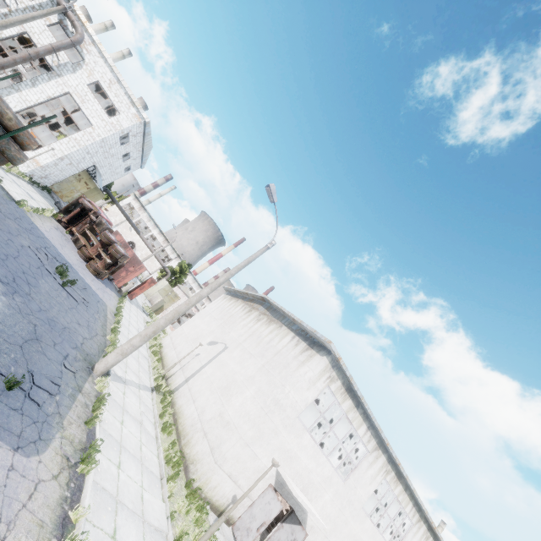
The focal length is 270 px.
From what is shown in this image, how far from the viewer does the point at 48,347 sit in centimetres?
848

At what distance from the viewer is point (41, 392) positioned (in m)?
6.76

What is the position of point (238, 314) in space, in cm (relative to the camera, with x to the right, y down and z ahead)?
(-250, 350, 2133)

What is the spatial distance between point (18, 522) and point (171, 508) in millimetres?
5478

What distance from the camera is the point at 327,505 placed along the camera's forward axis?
546 inches

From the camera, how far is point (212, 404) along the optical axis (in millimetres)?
13852

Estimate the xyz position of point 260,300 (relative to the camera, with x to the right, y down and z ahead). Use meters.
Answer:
(-0.77, 2.37, 21.41)

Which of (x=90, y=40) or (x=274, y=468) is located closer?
(x=274, y=468)

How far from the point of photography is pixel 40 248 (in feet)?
45.3

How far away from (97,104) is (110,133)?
7.76 ft

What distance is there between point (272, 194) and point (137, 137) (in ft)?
77.6

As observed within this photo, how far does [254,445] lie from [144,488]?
4.79 meters

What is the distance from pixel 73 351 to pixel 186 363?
9.83 meters

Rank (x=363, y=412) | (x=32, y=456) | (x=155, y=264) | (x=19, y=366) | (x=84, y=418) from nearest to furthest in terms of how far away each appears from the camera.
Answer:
(x=32, y=456), (x=19, y=366), (x=84, y=418), (x=363, y=412), (x=155, y=264)

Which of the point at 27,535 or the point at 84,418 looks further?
the point at 84,418

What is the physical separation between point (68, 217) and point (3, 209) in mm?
10607

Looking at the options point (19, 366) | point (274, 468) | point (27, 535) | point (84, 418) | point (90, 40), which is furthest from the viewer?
point (90, 40)

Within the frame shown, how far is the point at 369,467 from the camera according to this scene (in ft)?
49.3

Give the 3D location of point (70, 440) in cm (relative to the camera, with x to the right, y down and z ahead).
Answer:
(-485, 413, 656)

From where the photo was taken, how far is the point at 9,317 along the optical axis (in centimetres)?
776

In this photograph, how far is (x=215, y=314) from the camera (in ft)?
78.5

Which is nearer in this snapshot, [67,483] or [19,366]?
[67,483]

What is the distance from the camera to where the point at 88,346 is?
1119 centimetres
